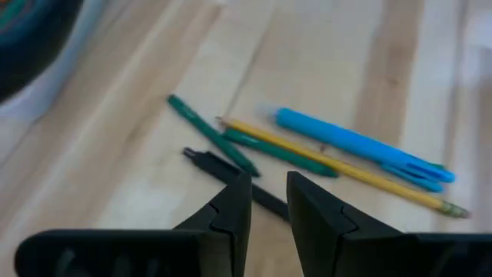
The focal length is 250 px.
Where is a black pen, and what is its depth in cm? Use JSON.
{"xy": [207, 161], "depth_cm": 17.1}
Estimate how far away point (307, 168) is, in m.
0.178
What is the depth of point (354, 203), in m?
0.177
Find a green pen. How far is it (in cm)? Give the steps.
Position in the image: (187, 112)
Edge pixels: (168, 97), (259, 176)
Span in the image = √((259 − 168)² + (176 − 97)²) = 121 px
Physical span ≈ 8.9 cm
Distance = focal length × physical span / span in the image = 250 × 8.9 / 121 = 18.4 cm
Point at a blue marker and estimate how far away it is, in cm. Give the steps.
Position in the image: (424, 173)
Edge pixels: (274, 115), (445, 182)
Span in the image = √((445 − 274)² + (182 − 115)²) = 184 px
Physical span ≈ 13.4 cm
Distance = focal length × physical span / span in the image = 250 × 13.4 / 184 = 18.2 cm
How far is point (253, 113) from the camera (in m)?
0.194
